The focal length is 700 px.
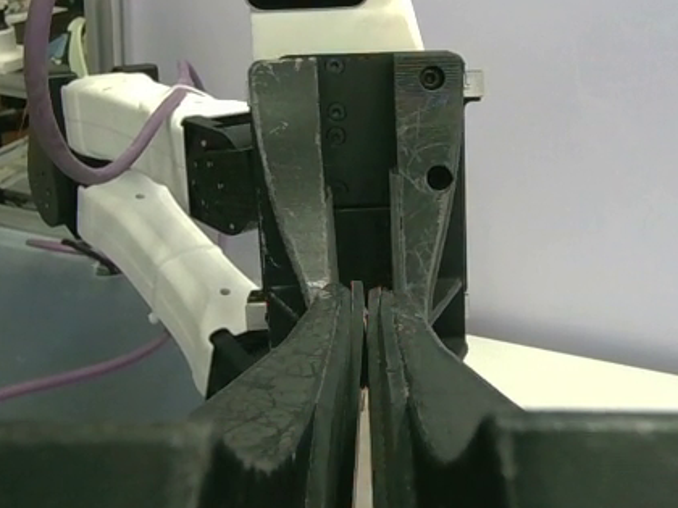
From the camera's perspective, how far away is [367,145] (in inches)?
8.87

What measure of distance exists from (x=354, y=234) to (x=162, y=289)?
28.6 centimetres

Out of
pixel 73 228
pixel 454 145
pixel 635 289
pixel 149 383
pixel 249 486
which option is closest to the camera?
pixel 249 486

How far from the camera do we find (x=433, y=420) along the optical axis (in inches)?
3.18

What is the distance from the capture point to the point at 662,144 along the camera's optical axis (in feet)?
1.977

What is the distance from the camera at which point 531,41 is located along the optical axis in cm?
58.9

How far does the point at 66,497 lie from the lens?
34 mm

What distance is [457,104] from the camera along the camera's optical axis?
0.696 ft

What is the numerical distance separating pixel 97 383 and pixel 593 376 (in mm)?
449

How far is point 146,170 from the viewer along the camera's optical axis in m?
0.455

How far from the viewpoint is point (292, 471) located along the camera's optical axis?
64mm

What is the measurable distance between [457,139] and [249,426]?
148mm

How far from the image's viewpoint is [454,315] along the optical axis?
237 millimetres

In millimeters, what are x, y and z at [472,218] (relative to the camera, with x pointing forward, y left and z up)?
(679, -131, 35)

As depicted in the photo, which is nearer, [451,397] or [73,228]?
[451,397]

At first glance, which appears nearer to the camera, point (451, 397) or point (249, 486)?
point (249, 486)

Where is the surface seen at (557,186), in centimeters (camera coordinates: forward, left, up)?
(64.4, -20.6, 6.4)

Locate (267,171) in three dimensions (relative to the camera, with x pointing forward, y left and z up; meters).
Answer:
(0.211, 0.021, 0.025)

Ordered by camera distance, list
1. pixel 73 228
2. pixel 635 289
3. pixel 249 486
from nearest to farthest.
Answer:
pixel 249 486
pixel 73 228
pixel 635 289

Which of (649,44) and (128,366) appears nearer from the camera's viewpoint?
(649,44)

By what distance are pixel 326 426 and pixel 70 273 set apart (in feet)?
2.356

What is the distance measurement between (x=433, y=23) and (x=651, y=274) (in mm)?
319

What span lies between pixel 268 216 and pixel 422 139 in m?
0.053
